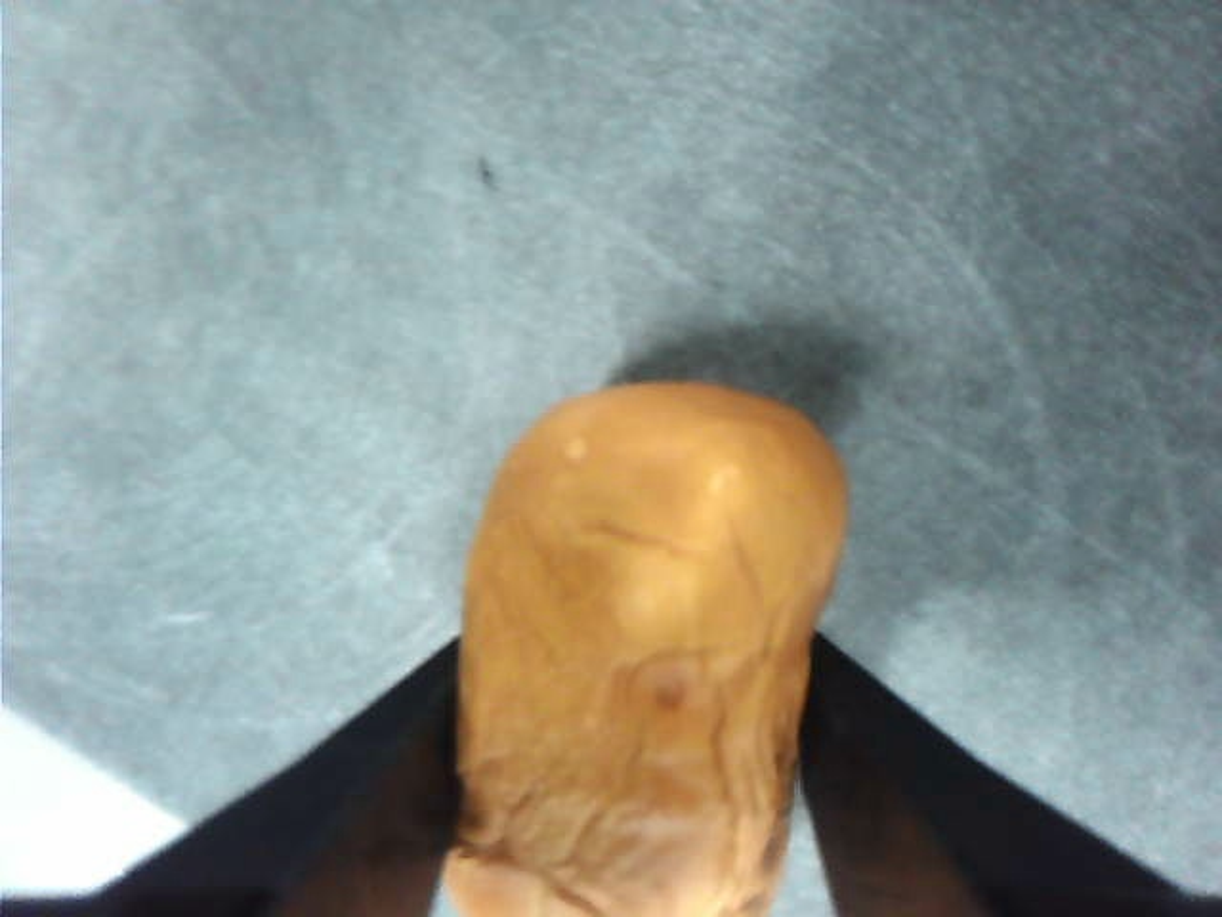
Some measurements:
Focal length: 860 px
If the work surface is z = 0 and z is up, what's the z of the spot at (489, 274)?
About 0 mm
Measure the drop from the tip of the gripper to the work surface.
About 20 mm
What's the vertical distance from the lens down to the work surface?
About 131 mm
